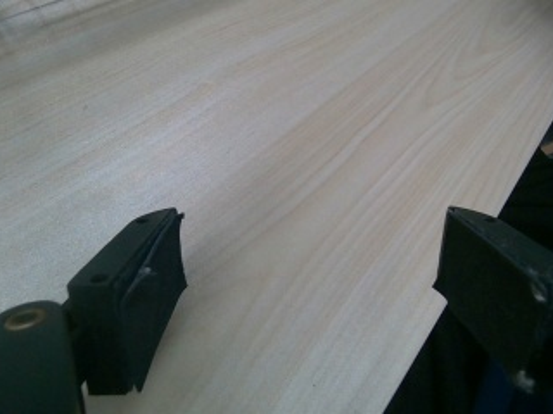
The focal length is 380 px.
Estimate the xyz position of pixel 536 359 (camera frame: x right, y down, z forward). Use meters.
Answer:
(0.048, 0.028, 0.068)

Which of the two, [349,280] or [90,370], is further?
[349,280]

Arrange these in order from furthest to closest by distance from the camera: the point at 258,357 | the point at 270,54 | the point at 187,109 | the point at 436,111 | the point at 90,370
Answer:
the point at 436,111, the point at 270,54, the point at 187,109, the point at 258,357, the point at 90,370

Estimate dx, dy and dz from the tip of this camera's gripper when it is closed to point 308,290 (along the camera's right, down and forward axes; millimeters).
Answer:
(3, 26, 35)

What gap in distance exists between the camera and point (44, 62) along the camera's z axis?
0.137 m

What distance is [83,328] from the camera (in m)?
0.066

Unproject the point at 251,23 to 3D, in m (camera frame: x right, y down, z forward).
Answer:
(-0.012, -0.090, 0.182)

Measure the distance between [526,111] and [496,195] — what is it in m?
0.086

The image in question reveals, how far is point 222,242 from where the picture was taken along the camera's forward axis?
141 millimetres

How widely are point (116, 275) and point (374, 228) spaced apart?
0.415ft

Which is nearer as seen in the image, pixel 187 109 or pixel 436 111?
pixel 187 109

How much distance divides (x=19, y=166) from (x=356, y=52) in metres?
0.169

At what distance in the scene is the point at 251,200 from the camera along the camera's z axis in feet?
0.497

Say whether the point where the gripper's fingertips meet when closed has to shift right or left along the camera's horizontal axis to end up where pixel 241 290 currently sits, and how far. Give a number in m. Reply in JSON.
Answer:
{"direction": "left", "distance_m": 0.022}

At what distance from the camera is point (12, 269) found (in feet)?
0.370

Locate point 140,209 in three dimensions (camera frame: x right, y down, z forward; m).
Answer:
(-0.049, 0.001, 0.134)

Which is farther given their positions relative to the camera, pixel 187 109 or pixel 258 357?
pixel 187 109

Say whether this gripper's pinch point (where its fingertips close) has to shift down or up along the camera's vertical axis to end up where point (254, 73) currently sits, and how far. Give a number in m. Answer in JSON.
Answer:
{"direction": "up", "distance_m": 0.069}

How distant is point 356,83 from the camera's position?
0.649ft

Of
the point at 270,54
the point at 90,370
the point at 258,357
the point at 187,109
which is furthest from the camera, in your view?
the point at 270,54

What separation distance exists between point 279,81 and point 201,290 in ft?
0.339

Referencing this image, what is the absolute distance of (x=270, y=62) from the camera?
0.179 metres

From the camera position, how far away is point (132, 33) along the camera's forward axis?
155 mm

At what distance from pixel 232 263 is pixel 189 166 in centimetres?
4.1

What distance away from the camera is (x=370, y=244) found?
0.167m

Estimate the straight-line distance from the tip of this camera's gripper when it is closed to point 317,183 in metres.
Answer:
0.057

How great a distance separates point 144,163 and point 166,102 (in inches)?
1.13
